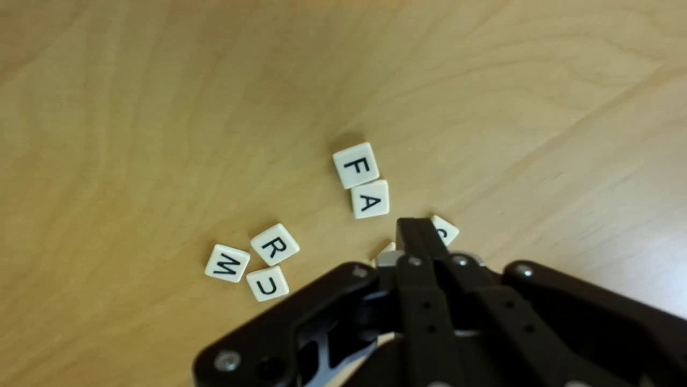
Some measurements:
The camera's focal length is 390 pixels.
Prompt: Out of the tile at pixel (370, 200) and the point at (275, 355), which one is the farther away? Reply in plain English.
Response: The farther one is the tile at pixel (370, 200).

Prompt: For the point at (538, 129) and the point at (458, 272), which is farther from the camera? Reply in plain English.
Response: The point at (538, 129).

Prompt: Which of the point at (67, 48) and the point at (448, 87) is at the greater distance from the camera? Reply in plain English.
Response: Looks like the point at (448, 87).

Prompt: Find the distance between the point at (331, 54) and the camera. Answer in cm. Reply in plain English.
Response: 16 centimetres from the camera.

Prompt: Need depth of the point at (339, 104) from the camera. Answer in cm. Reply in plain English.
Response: I'd estimate 18 centimetres.

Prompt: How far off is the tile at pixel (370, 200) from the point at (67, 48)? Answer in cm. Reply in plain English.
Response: Around 14 centimetres.

